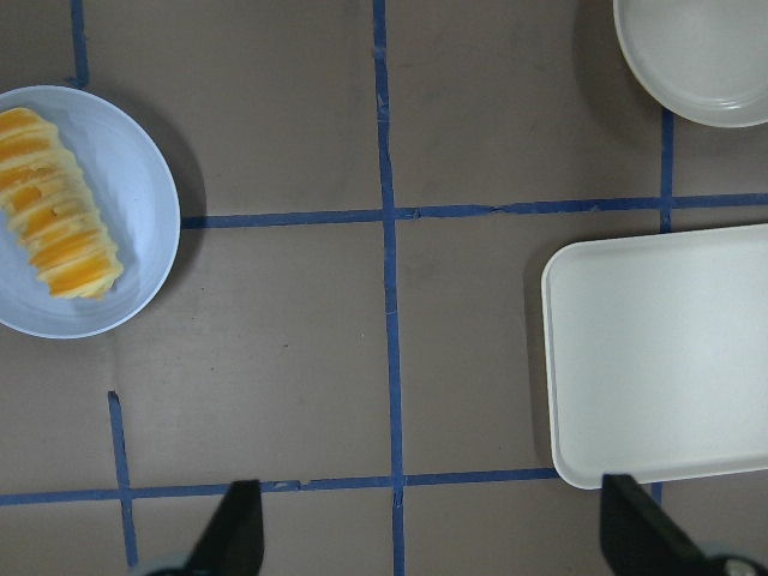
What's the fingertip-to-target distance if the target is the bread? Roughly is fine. about 395 mm
